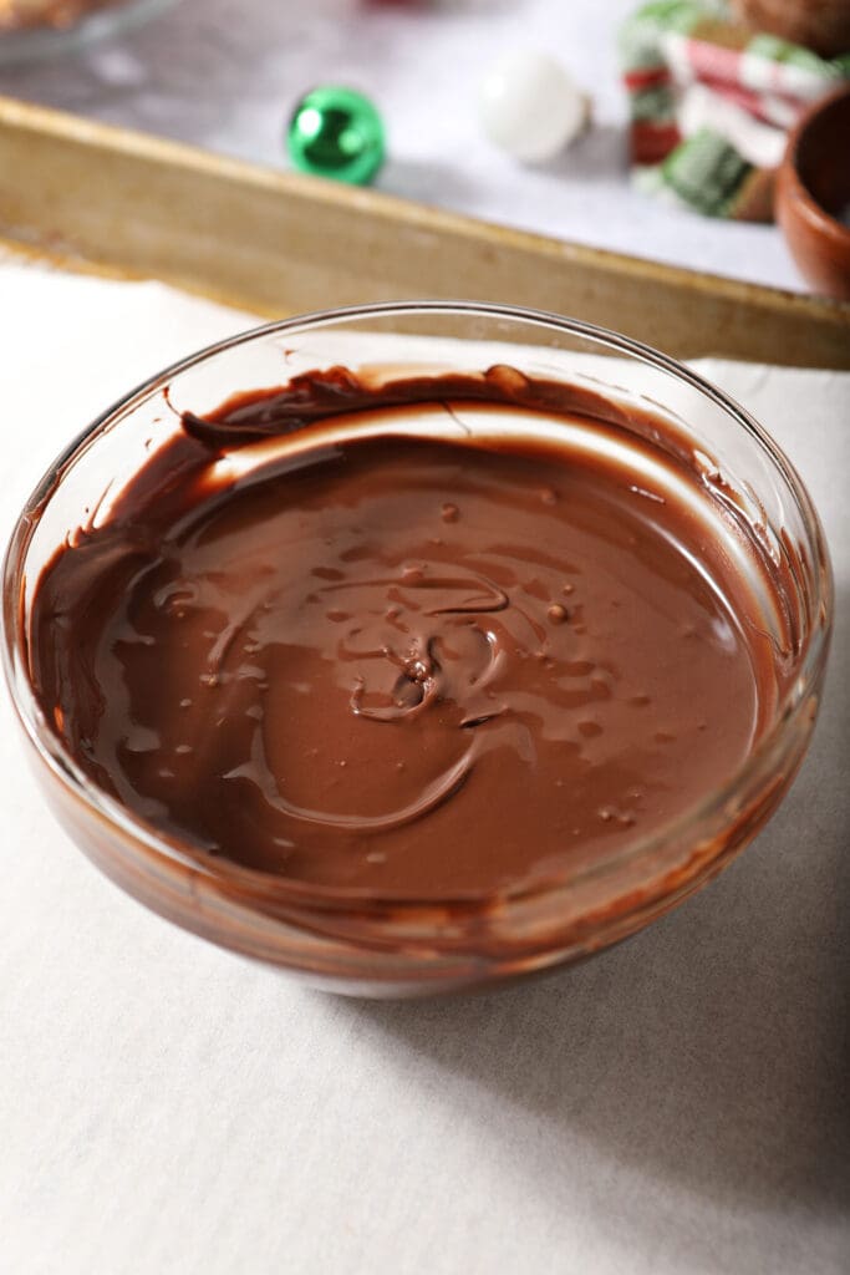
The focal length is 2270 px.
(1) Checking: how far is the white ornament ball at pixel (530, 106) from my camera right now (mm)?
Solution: 651mm
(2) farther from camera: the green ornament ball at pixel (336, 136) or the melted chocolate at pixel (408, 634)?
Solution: The green ornament ball
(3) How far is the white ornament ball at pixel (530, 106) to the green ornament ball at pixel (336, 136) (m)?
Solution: 0.057m
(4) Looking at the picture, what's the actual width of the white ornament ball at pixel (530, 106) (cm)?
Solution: 3.1cm
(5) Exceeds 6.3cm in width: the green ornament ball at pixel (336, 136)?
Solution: No
